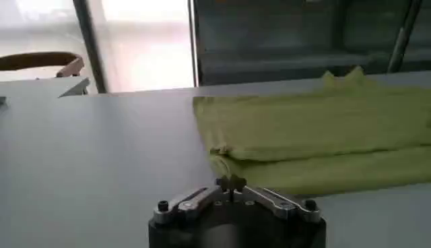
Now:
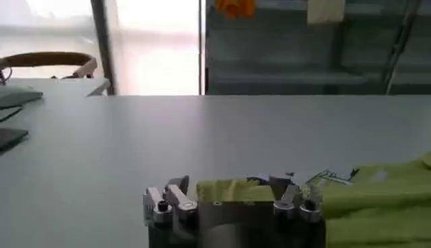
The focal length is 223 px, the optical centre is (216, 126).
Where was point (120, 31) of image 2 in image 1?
[107, 27]
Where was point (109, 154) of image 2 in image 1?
[67, 168]
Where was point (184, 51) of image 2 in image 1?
[175, 43]
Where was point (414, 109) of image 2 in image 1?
out of view
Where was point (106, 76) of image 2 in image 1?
[96, 75]
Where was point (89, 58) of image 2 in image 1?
[74, 57]
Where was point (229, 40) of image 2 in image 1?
[221, 27]
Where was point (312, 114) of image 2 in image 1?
[319, 99]
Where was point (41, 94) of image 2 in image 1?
[4, 98]
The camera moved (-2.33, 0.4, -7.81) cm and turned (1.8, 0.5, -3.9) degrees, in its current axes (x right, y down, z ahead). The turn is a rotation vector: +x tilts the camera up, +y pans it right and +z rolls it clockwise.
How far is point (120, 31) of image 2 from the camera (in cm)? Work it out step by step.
In image 1: (107, 27)
Lens distortion: small
Corrected for the turn = (107, 27) rotated by (-1.8, -0.5, 3.9) degrees = (113, 28)
Shift in x = 113 − 120 = -7 px, too small to triangulate
Depth ≈ 156.9 cm
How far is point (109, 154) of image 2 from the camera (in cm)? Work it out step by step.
In image 1: (67, 168)
Lens distortion: small
Corrected for the turn = (67, 168) rotated by (-1.8, -0.5, 3.9) degrees = (61, 165)
Shift in x = 61 − 109 = -48 px
Pixels from centre = 61 − 216 = -155 px
Depth = (focal length × move right − pixels from centre × move ahead) ÷ shift = (223 × (-2.33) − (-155) × (-7.81)) ÷ (-48) = (-519.59 − 1210.55) ÷ (-48) = -1730.14 ÷ (-48) = 36.0 cm
